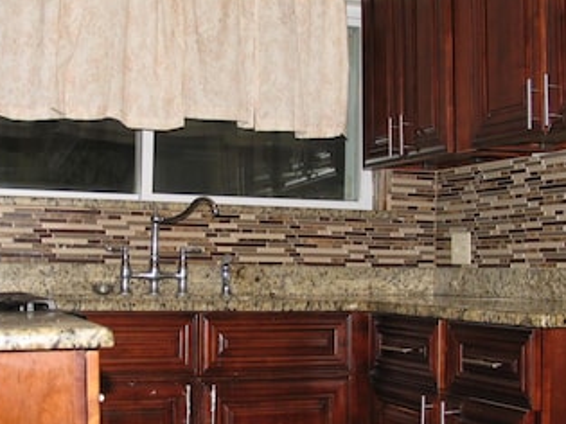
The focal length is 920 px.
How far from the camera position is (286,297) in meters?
3.38

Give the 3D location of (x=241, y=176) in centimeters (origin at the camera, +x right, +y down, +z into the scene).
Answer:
(-16, -13, 358)

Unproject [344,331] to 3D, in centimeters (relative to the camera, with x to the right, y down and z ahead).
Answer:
(20, 39, 298)

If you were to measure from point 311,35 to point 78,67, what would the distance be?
90cm

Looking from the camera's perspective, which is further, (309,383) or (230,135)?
(230,135)

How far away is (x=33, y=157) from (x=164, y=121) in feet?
1.64

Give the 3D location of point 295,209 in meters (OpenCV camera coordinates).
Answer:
(0.05, -0.01, 3.54)

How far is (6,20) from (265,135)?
107 centimetres

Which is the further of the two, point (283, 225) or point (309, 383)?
point (283, 225)

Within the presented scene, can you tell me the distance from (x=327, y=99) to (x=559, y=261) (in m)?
1.06

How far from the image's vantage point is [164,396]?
2758 millimetres

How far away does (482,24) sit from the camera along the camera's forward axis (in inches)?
115

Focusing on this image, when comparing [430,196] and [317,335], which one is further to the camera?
[430,196]

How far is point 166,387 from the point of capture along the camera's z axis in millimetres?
2762

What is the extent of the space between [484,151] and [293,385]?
101 centimetres

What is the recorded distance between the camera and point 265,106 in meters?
3.46

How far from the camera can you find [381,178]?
12.1 ft

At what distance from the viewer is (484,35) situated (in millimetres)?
2930

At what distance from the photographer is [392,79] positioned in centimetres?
343

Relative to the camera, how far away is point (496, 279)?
3.33 metres

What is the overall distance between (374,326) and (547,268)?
61 cm
